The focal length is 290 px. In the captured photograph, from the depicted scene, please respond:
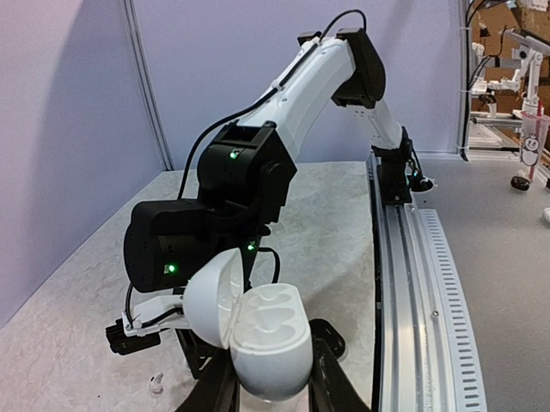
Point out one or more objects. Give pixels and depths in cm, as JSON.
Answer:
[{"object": "open charging case", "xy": [259, 335], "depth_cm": 7.4}]

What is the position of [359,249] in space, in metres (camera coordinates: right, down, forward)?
(0.155, 0.085, 0.502)

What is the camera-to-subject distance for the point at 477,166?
0.69m

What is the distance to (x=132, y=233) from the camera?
8.38 inches

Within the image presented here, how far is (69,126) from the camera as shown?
0.63 m

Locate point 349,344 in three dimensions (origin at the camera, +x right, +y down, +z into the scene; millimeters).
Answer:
(100, 186, 341)

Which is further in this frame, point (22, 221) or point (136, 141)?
point (136, 141)

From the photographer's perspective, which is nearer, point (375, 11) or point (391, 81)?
point (375, 11)

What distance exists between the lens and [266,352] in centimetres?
6.8

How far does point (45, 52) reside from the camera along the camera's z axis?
1.714ft

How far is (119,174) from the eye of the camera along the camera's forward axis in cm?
83.0

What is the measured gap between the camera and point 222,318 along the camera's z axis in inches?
2.96

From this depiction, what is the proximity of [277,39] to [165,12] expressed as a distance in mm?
399

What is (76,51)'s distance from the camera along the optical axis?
62.1 centimetres

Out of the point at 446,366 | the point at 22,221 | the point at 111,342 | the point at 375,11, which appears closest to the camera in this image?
the point at 111,342

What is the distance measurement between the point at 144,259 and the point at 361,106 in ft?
1.21

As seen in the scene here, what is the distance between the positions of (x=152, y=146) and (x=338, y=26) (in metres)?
0.74

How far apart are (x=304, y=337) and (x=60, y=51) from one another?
0.88 meters
